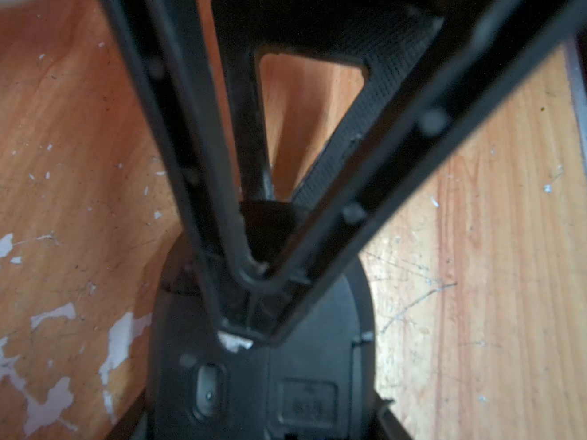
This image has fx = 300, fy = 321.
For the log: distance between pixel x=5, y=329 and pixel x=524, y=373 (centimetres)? 18.6 cm
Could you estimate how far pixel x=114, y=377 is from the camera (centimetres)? 9.1 cm
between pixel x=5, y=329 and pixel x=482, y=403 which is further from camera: pixel x=482, y=403
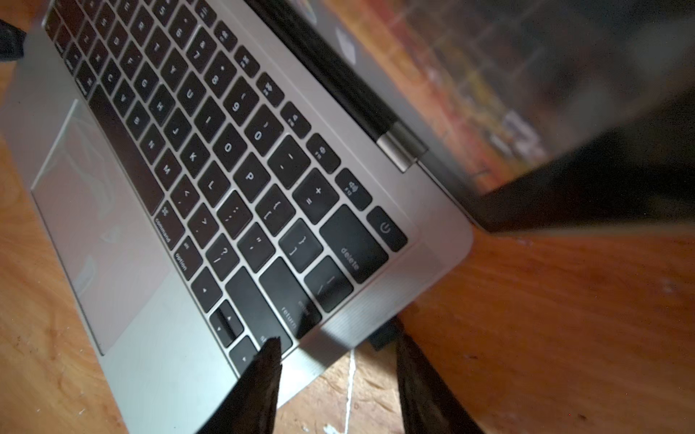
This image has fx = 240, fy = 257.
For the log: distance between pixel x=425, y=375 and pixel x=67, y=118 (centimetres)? 26.9 cm
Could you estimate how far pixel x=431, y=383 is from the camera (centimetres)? 7.0 cm
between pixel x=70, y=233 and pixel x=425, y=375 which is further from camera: pixel x=70, y=233
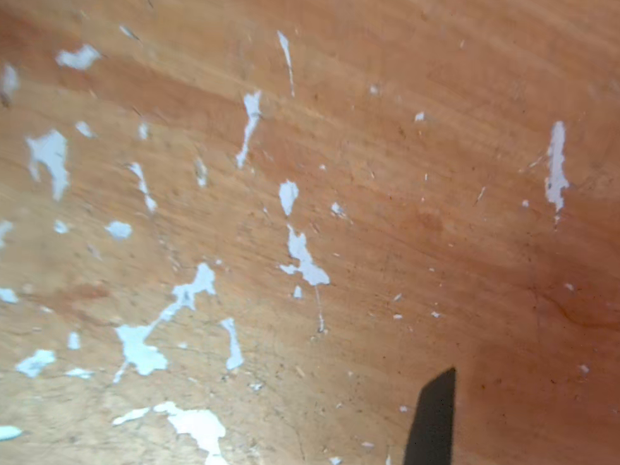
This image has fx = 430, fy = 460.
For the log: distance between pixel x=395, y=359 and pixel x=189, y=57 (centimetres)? 11.1 cm
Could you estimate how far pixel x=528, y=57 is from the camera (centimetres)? 13.8 cm
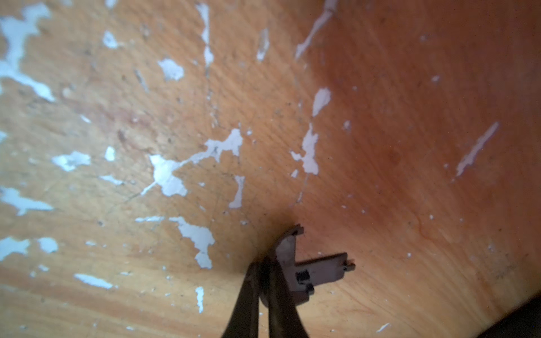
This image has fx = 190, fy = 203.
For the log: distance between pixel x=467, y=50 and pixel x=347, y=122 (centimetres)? 5.5 cm
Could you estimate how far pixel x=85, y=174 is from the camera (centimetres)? 6.5 cm
